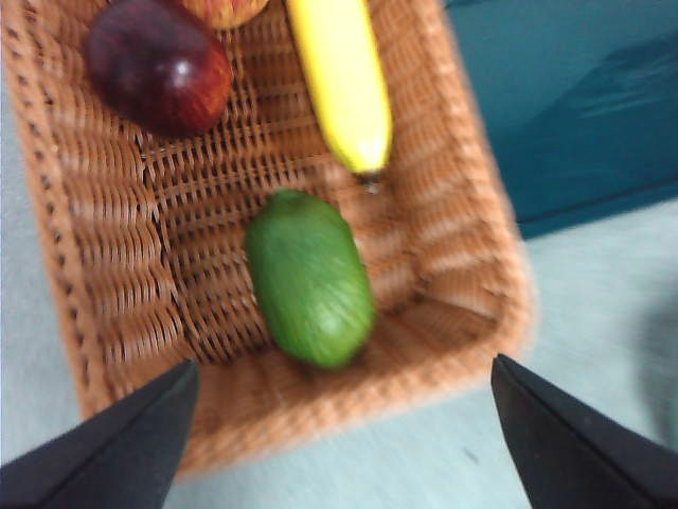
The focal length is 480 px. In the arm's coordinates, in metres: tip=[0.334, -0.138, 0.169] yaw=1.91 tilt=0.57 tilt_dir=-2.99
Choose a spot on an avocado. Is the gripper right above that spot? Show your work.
Avocado: at (309, 278)
Going straight down, the gripper lands at: (325, 363)
Error right in the picture ~ -0.008 m
Error up in the picture ~ 0.036 m
Picture right, in the arm's axes = (cos(yaw), sin(yaw)) = (cos(1.91), sin(1.91)) = (-0.333, 0.943)
Picture up, in the arm's axes = (-sin(yaw), cos(yaw)) = (-0.943, -0.333)
Move = error right * picture right + error up * picture up = -0.008 * (-0.333, 0.943) + 0.036 * (-0.943, -0.333) = (-0.031, -0.020) m
Target = tip + move = (0.334, -0.138) + (-0.031, -0.020) = (0.303, -0.158) m
Length of the move = sqrt((-0.031)**2 + (-0.020)**2) = 0.037 m
Lined up (within 0.02 m)? 0.037 >= 0.02, so no
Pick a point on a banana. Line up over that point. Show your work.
Banana: at (341, 80)
Going straight down, the gripper lands at: (325, 363)
Error right in the picture ~ 0.007 m
Error up in the picture ~ 0.135 m
Picture right, in the arm's axes = (cos(yaw), sin(yaw)) = (cos(1.91), sin(1.91)) = (-0.333, 0.943)
Picture up, in the arm's axes = (-sin(yaw), cos(yaw)) = (-0.943, -0.333)
Move = error right * picture right + error up * picture up = 0.007 * (-0.333, 0.943) + 0.135 * (-0.943, -0.333) = (-0.130, -0.038) m
Target = tip + move = (0.334, -0.138) + (-0.130, -0.038) = (0.204, -0.176) m
Length of the move = sqrt((-0.130)**2 + (-0.038)**2) = 0.135 m
Lined up before the move (within 0.02 m)? 0.135 >= 0.02, so no
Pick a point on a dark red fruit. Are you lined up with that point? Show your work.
Dark red fruit: at (160, 66)
Going straight down, the gripper lands at: (325, 363)
Error right in the picture ~ -0.072 m
Error up in the picture ~ 0.125 m
Picture right, in the arm's axes = (cos(yaw), sin(yaw)) = (cos(1.91), sin(1.91)) = (-0.333, 0.943)
Picture up, in the arm's axes = (-sin(yaw), cos(yaw)) = (-0.943, -0.333)
Move = error right * picture right + error up * picture up = -0.072 * (-0.333, 0.943) + 0.125 * (-0.943, -0.333) = (-0.094, -0.110) m
Target = tip + move = (0.334, -0.138) + (-0.094, -0.110) = (0.240, -0.248) m
Length of the move = sqrt((-0.094)**2 + (-0.110)**2) = 0.145 m
Lined up (within 0.02 m)? 0.145 >= 0.02, so no
